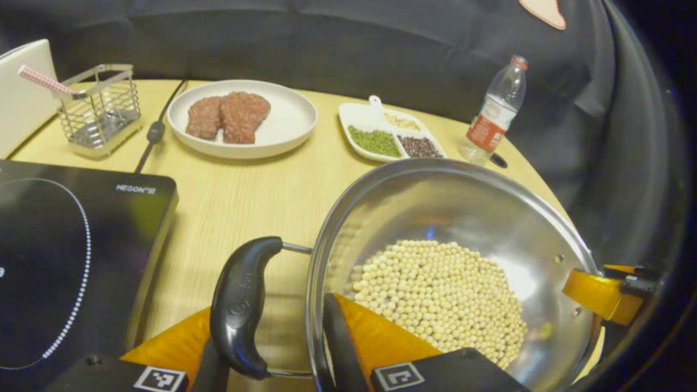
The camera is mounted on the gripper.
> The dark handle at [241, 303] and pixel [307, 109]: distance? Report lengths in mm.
361 mm.
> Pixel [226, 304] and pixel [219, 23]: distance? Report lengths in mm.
511 mm.
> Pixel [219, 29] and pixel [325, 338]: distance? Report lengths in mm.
533 mm.
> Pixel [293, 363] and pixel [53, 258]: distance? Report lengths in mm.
192 mm.
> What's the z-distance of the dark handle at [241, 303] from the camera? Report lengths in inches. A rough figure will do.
4 in.
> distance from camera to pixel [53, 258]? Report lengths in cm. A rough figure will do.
9 cm.
